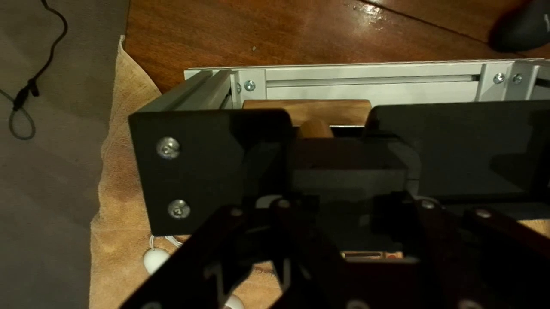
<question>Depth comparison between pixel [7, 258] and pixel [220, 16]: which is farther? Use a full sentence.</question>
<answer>When pixel [7, 258] and pixel [220, 16] are compared by camera distance, the farther is pixel [7, 258].</answer>
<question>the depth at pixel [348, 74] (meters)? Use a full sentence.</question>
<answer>The image puts pixel [348, 74] at a depth of 0.392 m.</answer>
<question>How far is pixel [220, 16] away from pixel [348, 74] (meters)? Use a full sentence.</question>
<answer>The actual distance between pixel [220, 16] and pixel [348, 74] is close to 0.177 m.</answer>
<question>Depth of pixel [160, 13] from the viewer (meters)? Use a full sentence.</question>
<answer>Pixel [160, 13] has a depth from the camera of 0.397 m.</answer>
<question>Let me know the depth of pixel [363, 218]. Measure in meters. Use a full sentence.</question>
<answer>The camera sees pixel [363, 218] at a depth of 0.143 m.</answer>
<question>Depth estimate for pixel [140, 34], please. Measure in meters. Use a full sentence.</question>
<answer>From where the picture was taken, pixel [140, 34] is about 0.405 m away.</answer>
